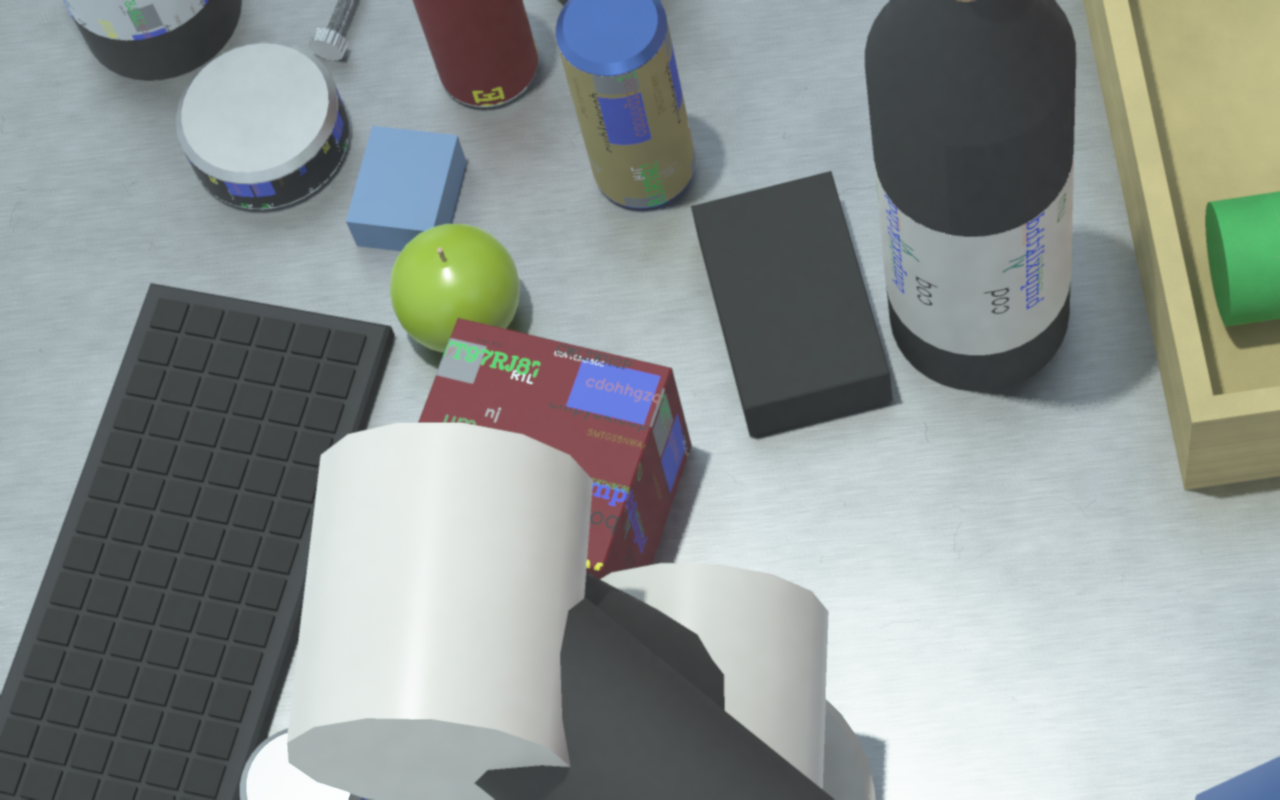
Tell me how far into the scene the block at (x=404, y=186) sits, measured from the camera. A rough figure will do. Say it as you would aloud.

five feet

Distance of the keyboard at (x=184, y=552) from the lens? A rough figure will do. Say it as you would aloud.

four feet

How far does the camera sit from the can at (x=262, y=125)? A rough figure will do. Say it as you would aloud.

five feet

Given point (x=292, y=596) and point (x=665, y=571), return the one farther from the camera.

point (x=292, y=596)

In this picture, how far from the camera is point (x=1095, y=158)? A rough figure will do. Say it as you would aloud.

five feet

Ranking point (x=366, y=443) and point (x=380, y=421) by distance from the camera, which comes out farther?

point (x=380, y=421)

